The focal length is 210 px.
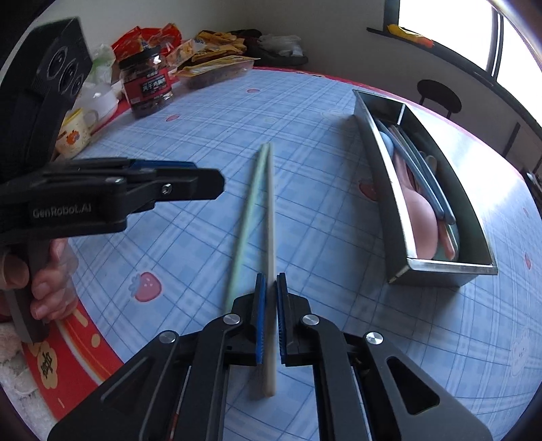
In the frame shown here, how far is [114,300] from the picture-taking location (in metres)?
0.123

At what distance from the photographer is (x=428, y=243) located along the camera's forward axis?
11.5cm

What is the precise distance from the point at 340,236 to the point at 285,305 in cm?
8.1

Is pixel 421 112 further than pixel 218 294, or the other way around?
pixel 421 112

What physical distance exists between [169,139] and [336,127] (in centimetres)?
22.9

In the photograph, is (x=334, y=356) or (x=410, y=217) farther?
(x=410, y=217)

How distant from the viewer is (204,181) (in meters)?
0.114

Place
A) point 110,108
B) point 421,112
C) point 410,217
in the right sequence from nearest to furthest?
1. point 410,217
2. point 421,112
3. point 110,108

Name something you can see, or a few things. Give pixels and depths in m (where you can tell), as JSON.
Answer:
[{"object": "pink spoon", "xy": [420, 217], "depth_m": 0.121}, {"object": "pale green chopstick", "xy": [249, 207], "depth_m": 0.169}, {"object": "mug", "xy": [73, 132]}, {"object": "cream chopstick", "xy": [270, 210], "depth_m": 0.167}, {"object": "steel tray", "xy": [383, 176]}, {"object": "dark jar", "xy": [149, 85], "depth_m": 0.279}]

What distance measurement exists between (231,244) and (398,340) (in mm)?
137

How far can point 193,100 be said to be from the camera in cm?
33.8

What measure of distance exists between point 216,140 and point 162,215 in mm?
119

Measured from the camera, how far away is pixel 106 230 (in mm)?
60

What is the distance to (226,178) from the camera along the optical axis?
19.3 cm

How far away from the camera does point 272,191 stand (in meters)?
0.179

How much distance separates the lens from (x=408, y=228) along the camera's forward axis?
0.344ft

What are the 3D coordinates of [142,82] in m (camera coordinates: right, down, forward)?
(-0.239, -0.267, 0.267)

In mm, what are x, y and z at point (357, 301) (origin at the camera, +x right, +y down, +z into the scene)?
(58, 50, 122)
